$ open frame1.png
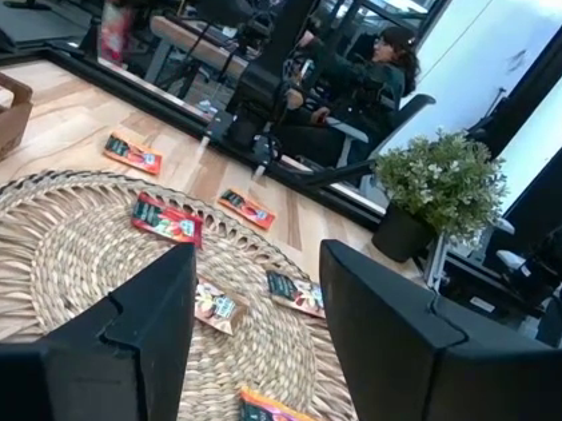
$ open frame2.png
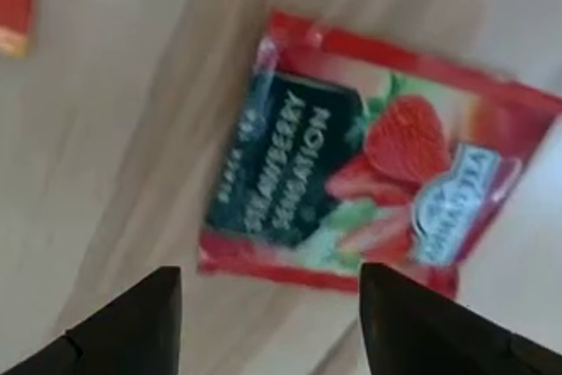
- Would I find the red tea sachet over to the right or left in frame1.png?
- left
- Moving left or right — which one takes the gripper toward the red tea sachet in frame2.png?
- right
